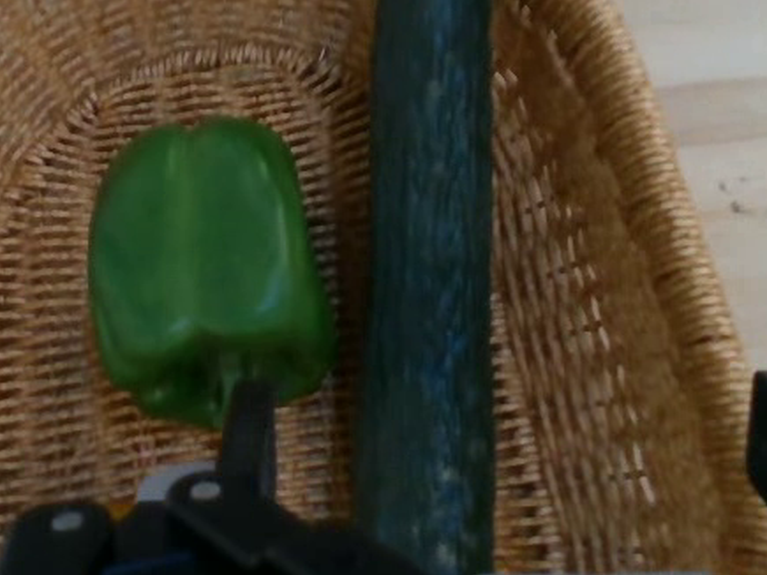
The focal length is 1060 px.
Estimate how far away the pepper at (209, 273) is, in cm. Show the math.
Actual size ≈ 6.6 cm
Edge pixels: (89, 304), (311, 247)
Size in pixels = √((311 - 89)² + (304 - 247)²) = 229 px
Distance = focal length × actual size / size in pixels = 1060 × 6.6 / 229 = 30.6 cm
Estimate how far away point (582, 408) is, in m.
0.322
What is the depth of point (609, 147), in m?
0.304
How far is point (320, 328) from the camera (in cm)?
30.1
